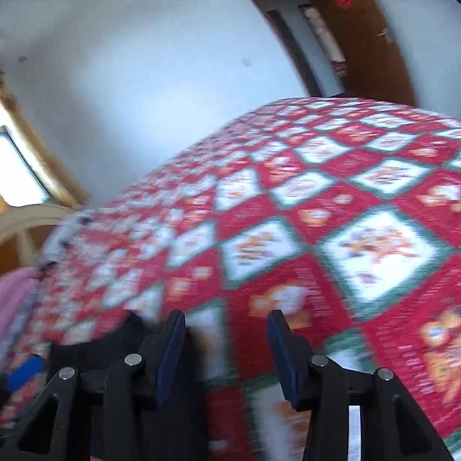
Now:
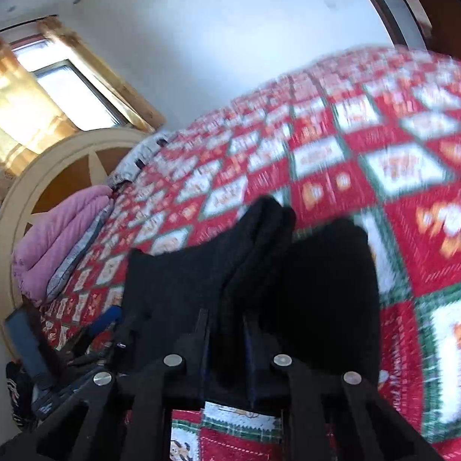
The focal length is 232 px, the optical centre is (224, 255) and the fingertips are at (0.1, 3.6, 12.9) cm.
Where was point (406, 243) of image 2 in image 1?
[240, 331]
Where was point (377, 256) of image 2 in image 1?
[213, 347]
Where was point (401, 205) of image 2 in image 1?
[243, 293]
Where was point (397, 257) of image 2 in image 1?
[229, 346]
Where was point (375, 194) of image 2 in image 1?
[223, 283]
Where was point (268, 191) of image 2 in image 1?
[149, 284]
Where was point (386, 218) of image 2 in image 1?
[227, 309]
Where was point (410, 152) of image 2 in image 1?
[267, 229]
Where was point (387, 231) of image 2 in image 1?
[225, 322]
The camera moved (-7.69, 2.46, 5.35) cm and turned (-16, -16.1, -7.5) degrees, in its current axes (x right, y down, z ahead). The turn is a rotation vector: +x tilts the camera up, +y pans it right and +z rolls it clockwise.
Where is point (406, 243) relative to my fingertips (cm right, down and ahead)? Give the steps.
Same point in image 1: (240, 331)
Lens distortion: too large to triangulate
Depth ≈ 13.5 cm
Right of the camera ≈ 13.9 cm
Down from the camera ≈ -0.9 cm
From the fingertips = (right, down, depth) − fingertips = (13.9, -0.9, 13.5) − (0.1, 3.6, 12.9) = (13.8, -4.5, 0.6) cm
Would the fingertips close on that exact spot? no
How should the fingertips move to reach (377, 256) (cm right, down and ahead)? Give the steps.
Same point in image 1: (213, 347)
Lens distortion: too large to triangulate
Depth ≈ 14.8 cm
Right of the camera ≈ 11.7 cm
Down from the camera ≈ 0.1 cm
From the fingertips = (right, down, depth) − fingertips = (11.7, 0.1, 14.8) − (0.1, 3.6, 12.9) = (11.6, -3.5, 1.9) cm
Would the fingertips close on that exact spot? no
